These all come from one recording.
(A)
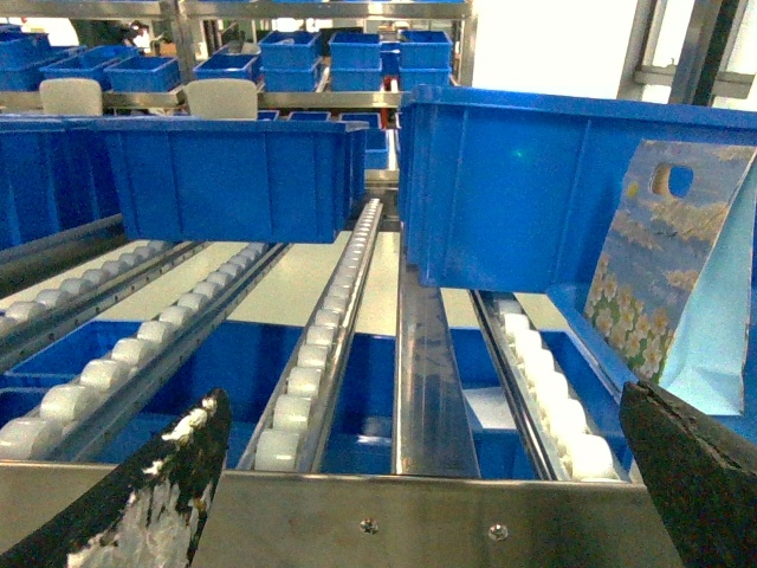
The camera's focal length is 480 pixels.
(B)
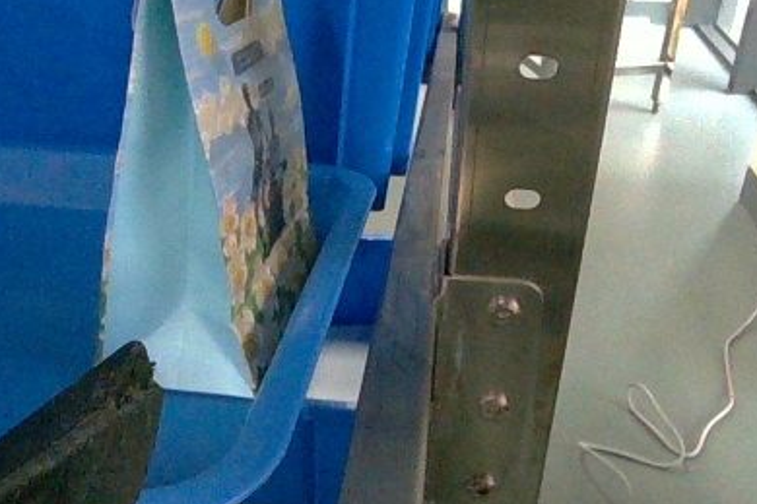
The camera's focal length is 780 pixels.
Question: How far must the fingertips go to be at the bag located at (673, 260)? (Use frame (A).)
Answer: 24.3 centimetres

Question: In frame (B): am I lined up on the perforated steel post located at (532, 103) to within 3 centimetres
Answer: No

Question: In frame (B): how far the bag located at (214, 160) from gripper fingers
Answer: 15.9 centimetres

